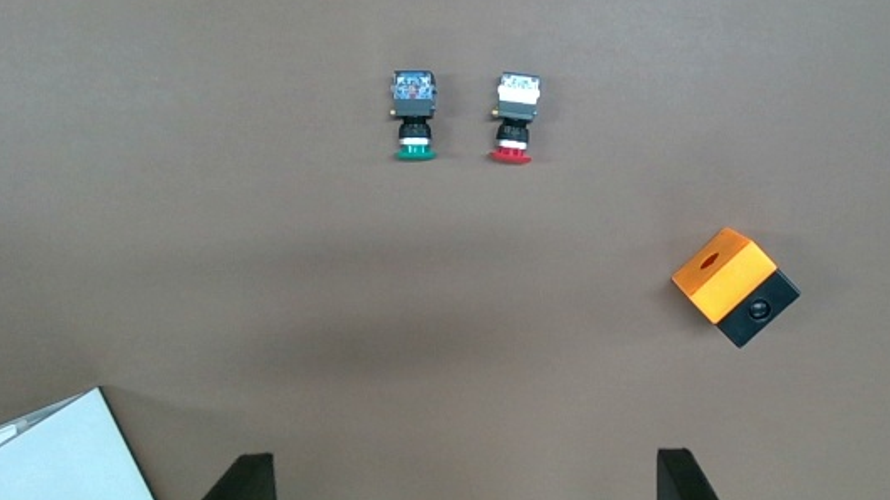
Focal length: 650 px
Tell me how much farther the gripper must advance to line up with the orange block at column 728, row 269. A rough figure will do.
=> approximately 38 centimetres
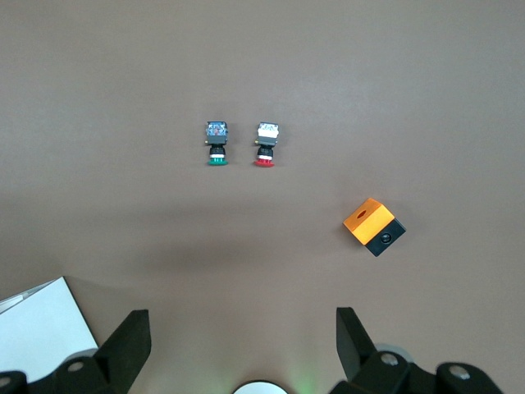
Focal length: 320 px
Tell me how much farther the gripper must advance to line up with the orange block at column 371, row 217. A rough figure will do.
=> approximately 38 centimetres
